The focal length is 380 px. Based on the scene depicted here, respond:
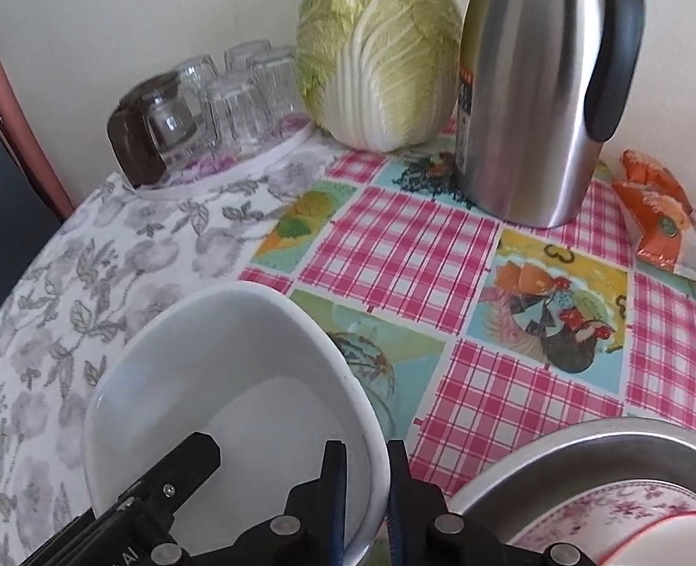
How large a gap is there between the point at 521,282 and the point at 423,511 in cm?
21.8

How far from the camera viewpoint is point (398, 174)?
352mm

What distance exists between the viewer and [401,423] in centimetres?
20.5

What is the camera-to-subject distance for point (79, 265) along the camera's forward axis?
34.8 cm

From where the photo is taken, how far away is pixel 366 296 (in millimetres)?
265

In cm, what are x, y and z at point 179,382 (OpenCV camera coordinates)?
(-7.2, 4.0, 14.7)

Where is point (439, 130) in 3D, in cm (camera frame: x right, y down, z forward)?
(8.9, -15.6, 35.4)

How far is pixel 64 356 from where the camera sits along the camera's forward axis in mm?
272

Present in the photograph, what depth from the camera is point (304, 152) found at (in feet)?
1.302

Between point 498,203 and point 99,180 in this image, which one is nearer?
point 498,203

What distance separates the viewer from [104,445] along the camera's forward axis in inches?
4.69

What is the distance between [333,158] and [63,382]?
334 millimetres

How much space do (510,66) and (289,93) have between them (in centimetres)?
25.7

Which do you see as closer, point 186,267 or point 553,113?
point 553,113

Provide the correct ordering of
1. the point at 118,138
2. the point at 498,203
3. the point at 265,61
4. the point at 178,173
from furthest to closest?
the point at 178,173 → the point at 265,61 → the point at 118,138 → the point at 498,203

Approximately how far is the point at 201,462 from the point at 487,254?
0.240 metres

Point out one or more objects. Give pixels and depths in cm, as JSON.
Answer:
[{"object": "tablecloth", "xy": [409, 251], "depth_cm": 28.3}, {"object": "steel basin", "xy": [609, 455], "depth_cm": 12.5}]

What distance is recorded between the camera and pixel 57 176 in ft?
3.536
